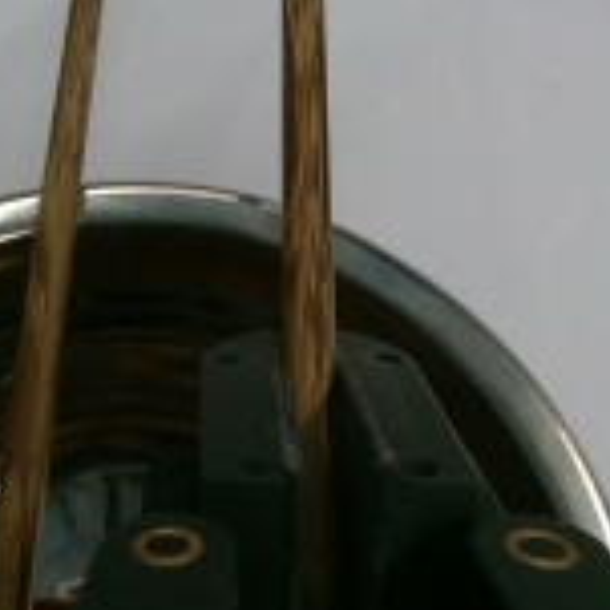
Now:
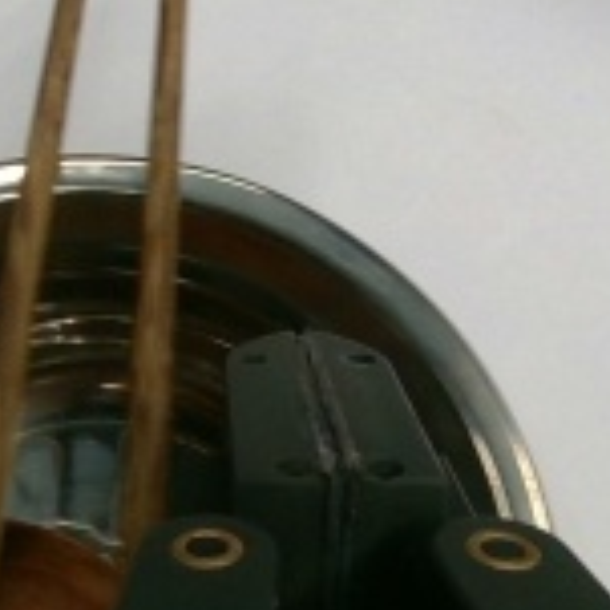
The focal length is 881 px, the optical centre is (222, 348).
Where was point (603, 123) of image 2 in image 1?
out of view
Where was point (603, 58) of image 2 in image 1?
out of view
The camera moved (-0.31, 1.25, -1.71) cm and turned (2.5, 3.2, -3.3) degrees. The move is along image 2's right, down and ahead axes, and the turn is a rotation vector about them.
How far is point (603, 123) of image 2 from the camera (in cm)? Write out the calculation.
Same point in image 1: out of view, so can't triangulate
Depth by eye ≈ 23.6 cm
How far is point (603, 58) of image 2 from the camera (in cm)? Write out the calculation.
Same point in image 1: out of view, so can't triangulate
Depth by eye ≈ 24.6 cm
